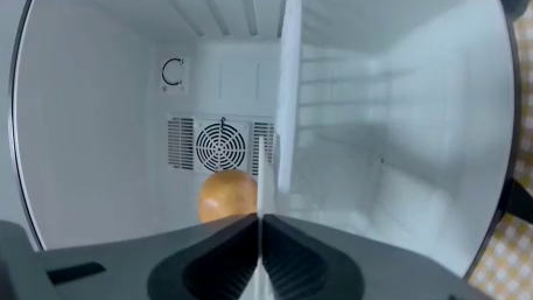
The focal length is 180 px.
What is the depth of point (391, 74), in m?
0.23
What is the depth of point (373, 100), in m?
0.27
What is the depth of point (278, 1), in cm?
15.6
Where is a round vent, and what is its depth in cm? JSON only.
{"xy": [221, 145], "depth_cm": 27.6}
